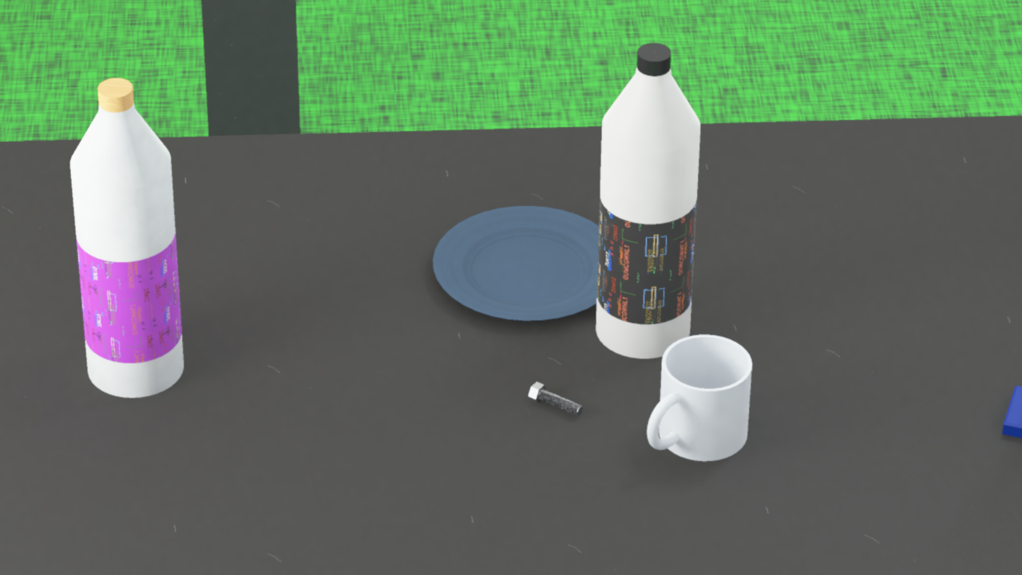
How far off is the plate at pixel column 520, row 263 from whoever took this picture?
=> around 10.8 ft
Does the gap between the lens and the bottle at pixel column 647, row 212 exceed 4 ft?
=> yes
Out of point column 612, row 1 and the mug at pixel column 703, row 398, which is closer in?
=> the mug at pixel column 703, row 398
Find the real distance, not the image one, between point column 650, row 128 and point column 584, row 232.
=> around 1.0 ft
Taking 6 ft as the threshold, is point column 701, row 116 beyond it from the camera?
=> yes
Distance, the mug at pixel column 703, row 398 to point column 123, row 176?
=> around 1.8 ft
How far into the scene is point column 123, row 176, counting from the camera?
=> around 9.8 ft
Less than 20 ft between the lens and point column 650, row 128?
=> yes
